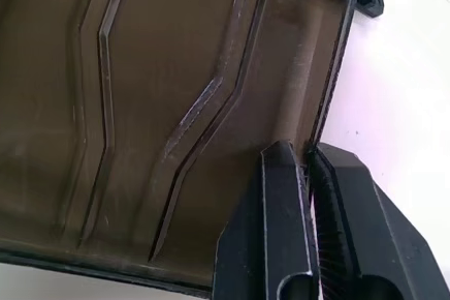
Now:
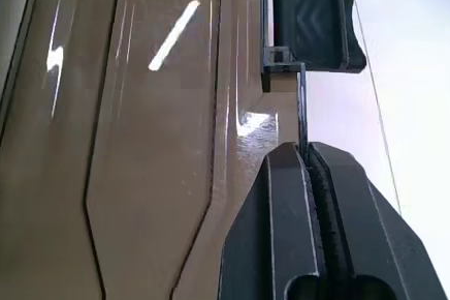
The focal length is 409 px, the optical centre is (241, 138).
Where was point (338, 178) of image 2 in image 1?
on the gripper
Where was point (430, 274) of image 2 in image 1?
on the gripper
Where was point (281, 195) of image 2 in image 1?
on the gripper
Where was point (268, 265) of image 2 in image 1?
on the gripper
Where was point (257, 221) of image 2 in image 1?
on the gripper
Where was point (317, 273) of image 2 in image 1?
on the gripper
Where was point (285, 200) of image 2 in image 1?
on the gripper
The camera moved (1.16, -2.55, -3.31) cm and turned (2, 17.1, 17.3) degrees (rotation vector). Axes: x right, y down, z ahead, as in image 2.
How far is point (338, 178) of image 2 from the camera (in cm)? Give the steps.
In image 1: it moves with the camera, so can't triangulate
Depth ≈ 7.4 cm
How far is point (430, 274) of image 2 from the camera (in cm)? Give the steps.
In image 1: it moves with the camera, so can't triangulate
Depth ≈ 6.2 cm
